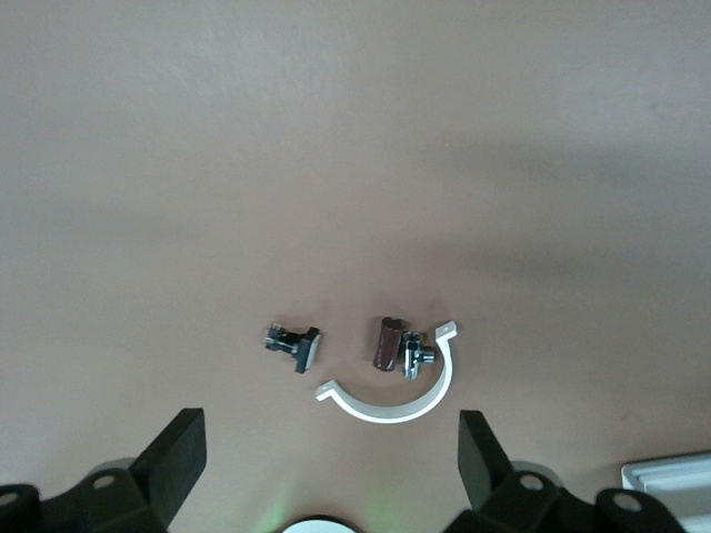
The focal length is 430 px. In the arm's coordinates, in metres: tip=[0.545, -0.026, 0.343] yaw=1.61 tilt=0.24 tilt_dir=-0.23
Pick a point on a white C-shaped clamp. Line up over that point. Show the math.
White C-shaped clamp: at (387, 414)
Where the gripper would land: (368, 230)
Gap right in the picture ≈ 0.021 m
Gap up in the picture ≈ -0.247 m
Picture right, in the arm's axes = (cos(yaw), sin(yaw)) = (cos(1.61), sin(1.61)) = (-0.039, 0.999)
Picture up, in the arm's axes = (-sin(yaw), cos(yaw)) = (-0.999, -0.039)
Move = gap right × picture right + gap up × picture up = 0.021 × (-0.039, 0.999) + (-0.247) × (-0.999, -0.039) = (0.246, 0.031) m
New position = tip + move = (0.545, -0.026) + (0.246, 0.031) = (0.791, 0.005) m
Length of the move = √(0.246² + 0.031²) = 0.248 m
Lined up to begin with (within 0.02 m)? 0.248 ≥ 0.02, so no
